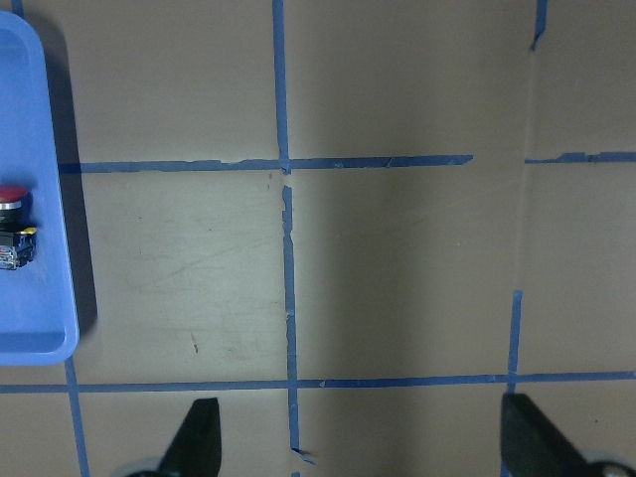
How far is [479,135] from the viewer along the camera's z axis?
446 mm

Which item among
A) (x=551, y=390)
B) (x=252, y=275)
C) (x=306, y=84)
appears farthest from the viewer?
(x=551, y=390)

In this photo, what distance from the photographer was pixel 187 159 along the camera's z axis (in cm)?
44.9

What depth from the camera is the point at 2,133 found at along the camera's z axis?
17.41 inches

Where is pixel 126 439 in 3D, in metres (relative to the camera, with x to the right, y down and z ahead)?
(-0.219, 0.227, 0.514)

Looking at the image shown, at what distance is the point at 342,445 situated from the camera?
0.52 m

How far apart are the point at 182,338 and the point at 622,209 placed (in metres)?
0.47

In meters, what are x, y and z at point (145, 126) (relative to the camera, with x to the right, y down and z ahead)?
(-0.170, -0.107, 0.442)

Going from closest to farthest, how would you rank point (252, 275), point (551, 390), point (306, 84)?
point (306, 84) → point (252, 275) → point (551, 390)

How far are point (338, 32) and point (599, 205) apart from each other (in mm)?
310

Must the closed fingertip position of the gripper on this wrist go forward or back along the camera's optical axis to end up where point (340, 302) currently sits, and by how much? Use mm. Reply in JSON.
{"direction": "forward", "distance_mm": 321}

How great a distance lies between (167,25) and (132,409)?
15.75 inches

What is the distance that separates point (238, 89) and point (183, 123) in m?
0.06

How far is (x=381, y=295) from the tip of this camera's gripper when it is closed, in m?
0.32

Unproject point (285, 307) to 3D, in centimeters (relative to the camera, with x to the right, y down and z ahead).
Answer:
(-3.8, 7.3, 48.2)

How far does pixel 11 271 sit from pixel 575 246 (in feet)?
1.90

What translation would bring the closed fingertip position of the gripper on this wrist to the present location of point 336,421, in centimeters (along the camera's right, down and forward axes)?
(0.4, 14.6, 35.1)

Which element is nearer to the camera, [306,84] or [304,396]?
[306,84]

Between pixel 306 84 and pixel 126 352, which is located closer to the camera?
pixel 306 84

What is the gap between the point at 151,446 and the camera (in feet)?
1.69

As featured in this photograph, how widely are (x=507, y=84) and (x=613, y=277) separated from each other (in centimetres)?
23.1

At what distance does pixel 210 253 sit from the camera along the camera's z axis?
46.9cm

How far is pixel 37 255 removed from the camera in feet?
1.53

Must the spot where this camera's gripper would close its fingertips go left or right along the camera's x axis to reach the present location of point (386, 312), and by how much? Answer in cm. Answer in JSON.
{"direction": "right", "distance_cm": 5.5}

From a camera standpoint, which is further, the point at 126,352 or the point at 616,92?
the point at 126,352

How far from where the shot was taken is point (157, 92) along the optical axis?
17.13 inches

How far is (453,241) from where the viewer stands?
468 millimetres
